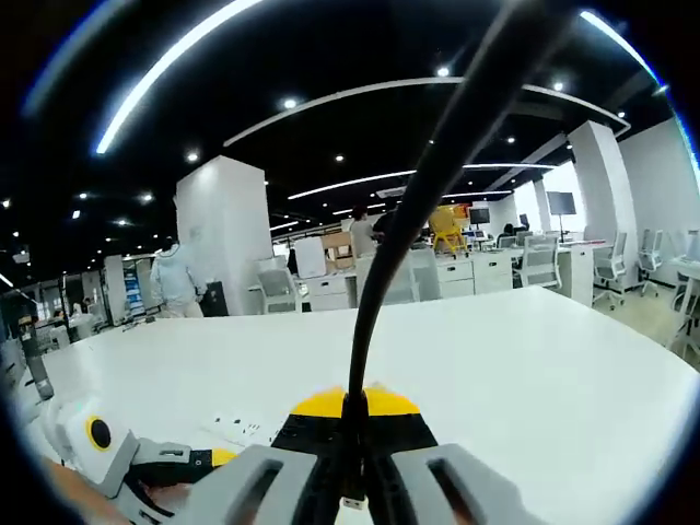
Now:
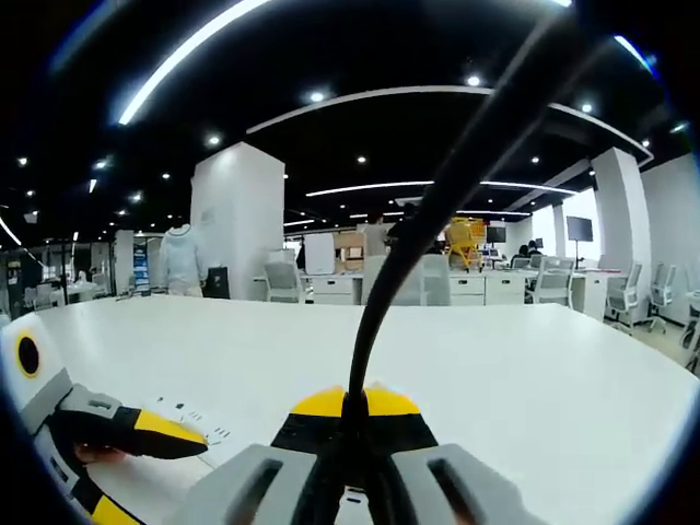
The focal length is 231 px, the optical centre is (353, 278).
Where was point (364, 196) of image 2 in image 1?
[346, 192]
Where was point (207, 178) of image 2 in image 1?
[189, 195]
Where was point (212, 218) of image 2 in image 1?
[200, 234]
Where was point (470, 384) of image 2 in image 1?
[460, 366]
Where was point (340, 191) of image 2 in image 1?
[321, 191]
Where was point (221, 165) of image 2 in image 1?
[202, 180]
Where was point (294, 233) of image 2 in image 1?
[280, 236]
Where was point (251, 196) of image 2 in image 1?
[235, 208]
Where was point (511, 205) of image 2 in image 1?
[492, 184]
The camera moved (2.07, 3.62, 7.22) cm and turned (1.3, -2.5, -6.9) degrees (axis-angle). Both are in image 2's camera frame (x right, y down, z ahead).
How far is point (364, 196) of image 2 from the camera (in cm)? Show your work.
Match in image 1: (346, 192)
Lens distortion: small
With the camera's turn undone = (346, 192) rotated by (-1.3, 2.5, 6.9) degrees = (366, 198)
Parallax in x = 366 - 364 = 2 px, too small to triangulate
Depth by eye ≈ 519.8 cm
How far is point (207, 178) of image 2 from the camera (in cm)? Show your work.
Match in image 1: (189, 195)
Lens distortion: too large to triangulate
Depth by eye ≈ 251.7 cm
